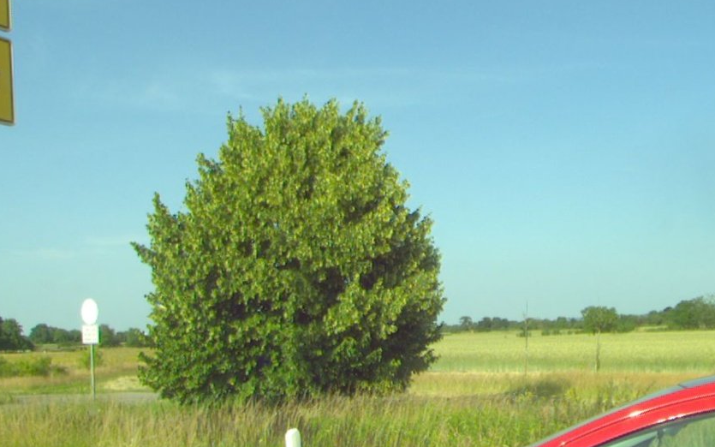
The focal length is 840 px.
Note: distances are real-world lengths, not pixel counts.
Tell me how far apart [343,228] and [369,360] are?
110 inches

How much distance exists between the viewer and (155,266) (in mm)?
18507

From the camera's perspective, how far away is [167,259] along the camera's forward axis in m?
19.0

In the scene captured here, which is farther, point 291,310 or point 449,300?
point 449,300

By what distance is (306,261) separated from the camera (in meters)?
17.3

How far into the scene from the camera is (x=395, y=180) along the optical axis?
1903 cm

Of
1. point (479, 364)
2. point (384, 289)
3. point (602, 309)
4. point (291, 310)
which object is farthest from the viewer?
point (479, 364)

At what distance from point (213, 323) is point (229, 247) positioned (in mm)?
1523

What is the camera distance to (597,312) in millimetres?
40298

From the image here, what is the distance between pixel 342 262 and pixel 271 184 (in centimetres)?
212

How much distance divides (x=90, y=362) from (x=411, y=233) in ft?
176

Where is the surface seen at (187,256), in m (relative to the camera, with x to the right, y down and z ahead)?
(-3.85, 0.72, 19.17)

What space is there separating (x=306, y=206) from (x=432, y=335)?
4156mm

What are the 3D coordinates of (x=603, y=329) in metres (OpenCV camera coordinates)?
(11.76, 4.86, 40.12)

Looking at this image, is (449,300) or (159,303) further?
(449,300)

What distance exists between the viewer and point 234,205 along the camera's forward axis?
1775 cm

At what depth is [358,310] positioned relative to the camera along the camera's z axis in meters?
17.3

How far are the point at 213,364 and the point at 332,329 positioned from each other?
2685 mm

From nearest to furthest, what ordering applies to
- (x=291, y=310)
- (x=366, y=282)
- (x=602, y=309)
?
(x=291, y=310) → (x=366, y=282) → (x=602, y=309)

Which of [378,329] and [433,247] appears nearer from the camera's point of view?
[378,329]

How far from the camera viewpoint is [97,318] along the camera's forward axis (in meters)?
20.6

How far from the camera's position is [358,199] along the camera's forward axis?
60.5ft

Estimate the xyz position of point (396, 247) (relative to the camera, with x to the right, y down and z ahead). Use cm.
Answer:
(89, 53, 1953)
